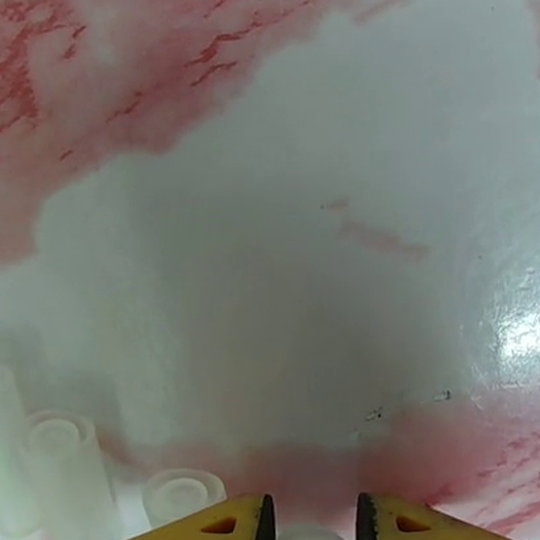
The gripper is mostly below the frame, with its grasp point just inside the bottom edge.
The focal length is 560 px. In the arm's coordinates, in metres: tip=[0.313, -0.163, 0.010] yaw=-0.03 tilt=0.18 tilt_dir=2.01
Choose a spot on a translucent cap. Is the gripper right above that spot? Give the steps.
Translucent cap: at (175, 493)
Spot straight below the gripper: (329, 514)
Error right in the picture ≈ -0.029 m
Error up in the picture ≈ -0.002 m
Picture right, in the arm's axes = (cos(yaw), sin(yaw)) = (cos(-0.03), sin(-0.03)) = (1.000, -0.030)
Picture up, in the arm's axes = (-sin(yaw), cos(yaw)) = (0.030, 1.000)
Move = error right × picture right + error up × picture up = -0.029 × (1.000, -0.030) + (-0.002) × (0.030, 1.000) = (-0.029, -0.001) m
New position = tip + move = (0.313, -0.163) + (-0.029, -0.001) = (0.284, -0.164) m
Length of the move = √((-0.029)² + (-0.001)²) = 0.029 m
Lined up (within 0.02 m)? 0.029 ≥ 0.02, so no
